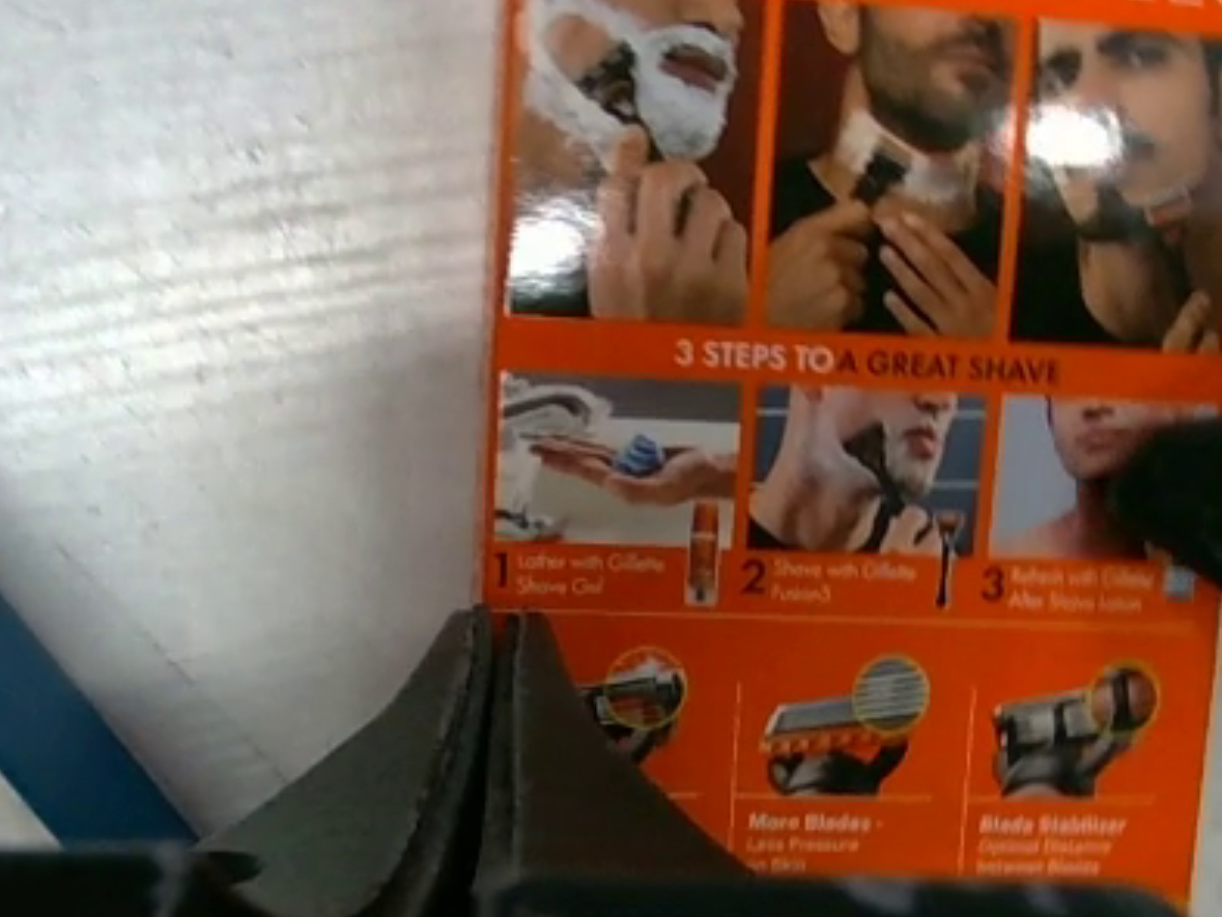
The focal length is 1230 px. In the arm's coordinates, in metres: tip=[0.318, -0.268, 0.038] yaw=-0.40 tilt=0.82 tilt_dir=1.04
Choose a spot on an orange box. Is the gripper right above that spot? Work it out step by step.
Orange box: pixel (890, 73)
Where the gripper would land: (495, 603)
Error right in the image ~ 0.046 m
Error up in the image ~ 0.067 m
Image right, in the arm's axes = (cos(yaw), sin(yaw)) = (cos(-0.40), sin(-0.40)) = (0.921, -0.389)
Image up, in the arm's axes = (-sin(yaw), cos(yaw)) = (0.389, 0.921)
Move = error right * image right + error up * image up = 0.046 * (0.921, -0.389) + 0.067 * (0.389, 0.921) = (0.068, 0.044) m
Target = tip + move = (0.318, -0.268) + (0.068, 0.044) = (0.386, -0.224) m
Length of the move = sqrt(0.068**2 + 0.044**2) = 0.081 m
Lined up (within 0.02 m)? 0.081 >= 0.02, so no
